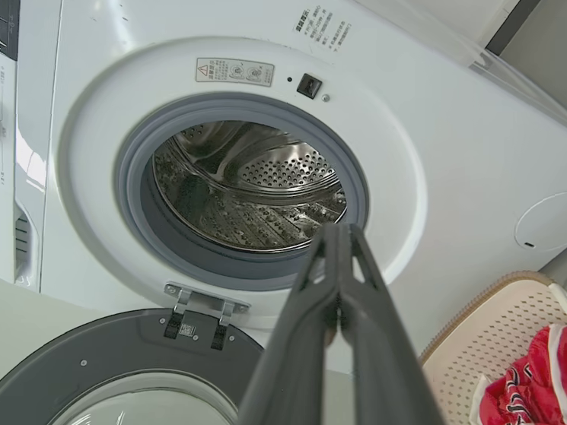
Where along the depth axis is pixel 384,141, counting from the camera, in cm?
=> 45.2
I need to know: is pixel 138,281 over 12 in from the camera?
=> yes
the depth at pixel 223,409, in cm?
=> 57.8
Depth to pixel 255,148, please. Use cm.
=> 90.7
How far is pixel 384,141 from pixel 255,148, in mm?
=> 496
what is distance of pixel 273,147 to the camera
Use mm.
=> 887
